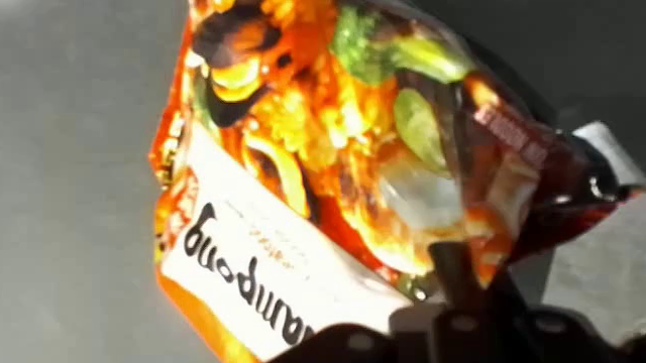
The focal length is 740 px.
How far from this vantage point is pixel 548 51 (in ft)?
0.768

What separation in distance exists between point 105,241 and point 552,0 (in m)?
0.212

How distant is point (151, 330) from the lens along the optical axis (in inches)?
13.30

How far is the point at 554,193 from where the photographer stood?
0.147m

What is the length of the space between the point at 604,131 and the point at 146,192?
7.15 inches

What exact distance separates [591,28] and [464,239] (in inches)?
4.45

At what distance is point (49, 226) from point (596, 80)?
0.241m

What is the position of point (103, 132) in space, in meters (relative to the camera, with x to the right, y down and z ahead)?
(-0.091, -0.020, 0.309)

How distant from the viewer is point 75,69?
30.4 cm

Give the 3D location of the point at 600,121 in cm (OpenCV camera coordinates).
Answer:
(8.8, -1.9, 23.5)

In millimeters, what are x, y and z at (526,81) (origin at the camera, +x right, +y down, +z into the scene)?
(66, -32, 240)

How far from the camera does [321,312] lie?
6.53 inches

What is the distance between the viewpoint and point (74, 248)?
13.28 inches

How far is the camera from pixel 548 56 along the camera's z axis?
23.4 cm

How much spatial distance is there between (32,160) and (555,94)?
22.2 centimetres

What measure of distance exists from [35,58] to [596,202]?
24.3 cm

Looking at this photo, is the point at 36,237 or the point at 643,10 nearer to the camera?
the point at 643,10

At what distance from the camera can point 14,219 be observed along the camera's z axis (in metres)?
0.345

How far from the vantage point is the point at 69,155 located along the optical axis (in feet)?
1.050
